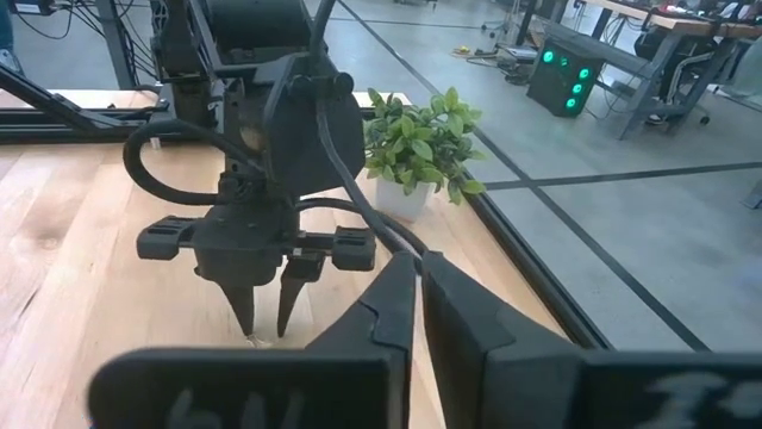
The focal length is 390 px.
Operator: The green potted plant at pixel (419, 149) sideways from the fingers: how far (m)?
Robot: Right 0.029 m.
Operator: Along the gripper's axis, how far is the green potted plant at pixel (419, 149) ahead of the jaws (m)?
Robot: About 0.292 m.
